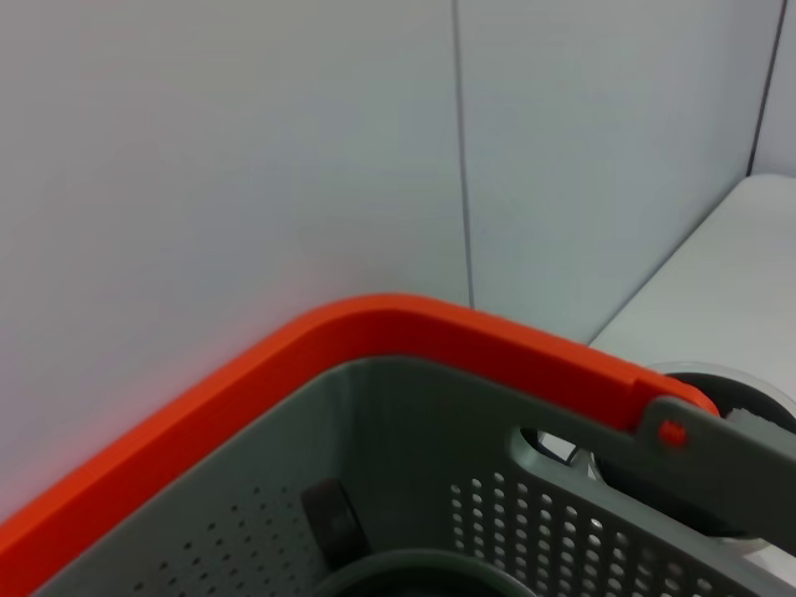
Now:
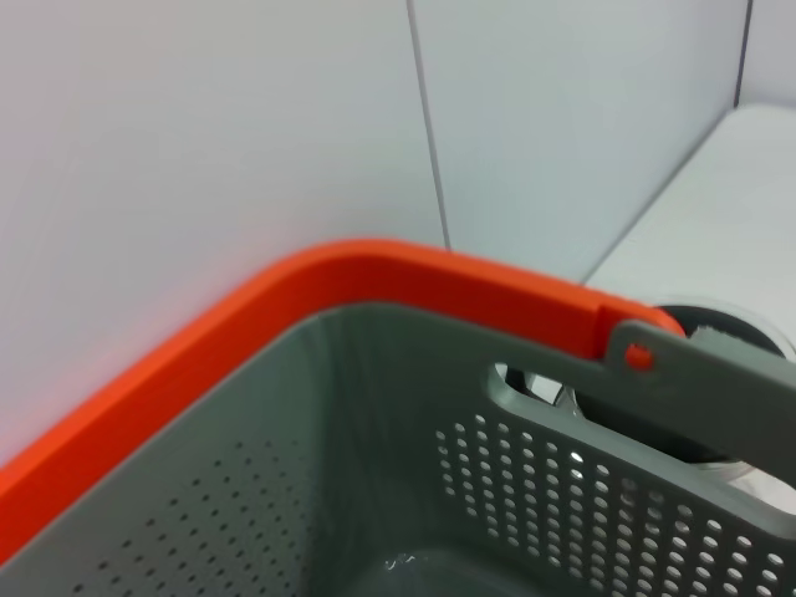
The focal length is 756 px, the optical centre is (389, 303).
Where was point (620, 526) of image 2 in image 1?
[634, 594]
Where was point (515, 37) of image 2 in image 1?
[550, 99]
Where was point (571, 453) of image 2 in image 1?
[591, 519]
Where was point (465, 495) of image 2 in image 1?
[475, 550]
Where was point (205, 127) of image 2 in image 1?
[256, 175]
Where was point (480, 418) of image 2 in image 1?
[499, 476]
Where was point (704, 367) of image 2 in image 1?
[740, 450]
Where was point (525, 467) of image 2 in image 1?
[541, 527]
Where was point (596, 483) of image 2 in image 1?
[614, 550]
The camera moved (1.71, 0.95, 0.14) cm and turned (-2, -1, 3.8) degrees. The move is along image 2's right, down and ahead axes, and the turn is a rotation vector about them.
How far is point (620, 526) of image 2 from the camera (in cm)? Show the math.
Same point in image 1: (634, 594)
Lens distortion: small
With the camera's turn undone = (634, 594) rotated by (2, 1, -3.8) degrees = (663, 549)
Shift in x = 663 - 620 = 43 px
Pixels from centre = 663 - 389 = 274 px
Depth = (focal length × move right - pixels from centre × move ahead) / shift = (756 × 1.71 - 274 × 0.14) / 43 = (1292.76 - 38.36) / 43 = 1254.4 / 43 = 29.2 cm
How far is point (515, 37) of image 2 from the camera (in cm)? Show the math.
Same point in image 1: (550, 99)
Lens distortion: small
With the camera's turn undone = (550, 99) rotated by (2, 1, -3.8) degrees = (551, 59)
Shift in x = 551 - 515 = 36 px
Pixels from centre = 551 - 389 = 162 px
Depth = (focal length × move right - pixels from centre × move ahead) / shift = (756 × 1.71 - 162 × 0.14) / 36 = (1292.76 - 22.68) / 36 = 1270.08 / 36 = 35.3 cm
